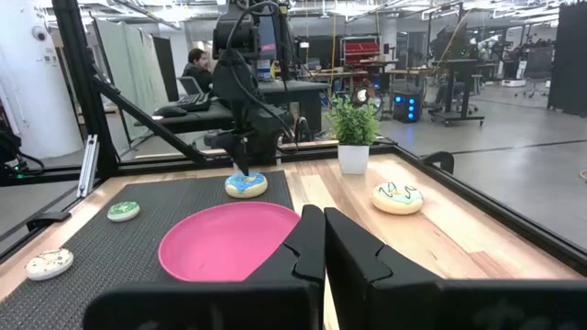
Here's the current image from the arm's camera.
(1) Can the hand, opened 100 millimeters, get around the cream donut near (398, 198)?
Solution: Yes
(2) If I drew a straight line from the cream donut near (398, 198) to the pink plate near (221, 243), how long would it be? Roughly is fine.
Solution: 284 millimeters
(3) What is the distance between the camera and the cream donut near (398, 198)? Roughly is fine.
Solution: 483 millimeters
